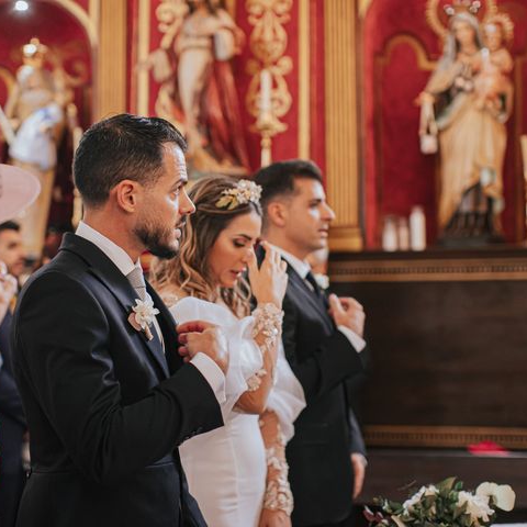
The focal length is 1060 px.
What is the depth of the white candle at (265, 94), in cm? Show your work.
Opposite edges: (265, 68), (265, 113)
True span ≈ 28.8 cm
Span in pixels = 113 − 68 = 45 px
Distance = focal length × true span / span in pixels = 1060 × 28.8 / 45 = 678.4 cm
